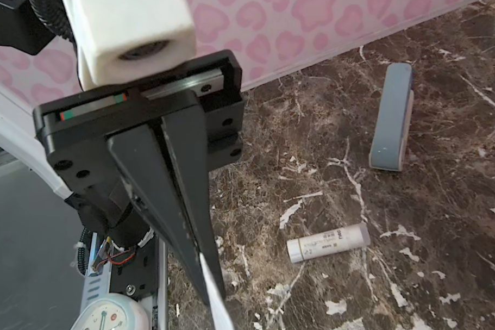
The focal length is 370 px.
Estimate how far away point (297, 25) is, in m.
0.737
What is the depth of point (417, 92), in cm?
56.9
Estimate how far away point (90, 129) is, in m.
0.160
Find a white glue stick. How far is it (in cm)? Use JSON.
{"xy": [348, 238], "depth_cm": 43.1}
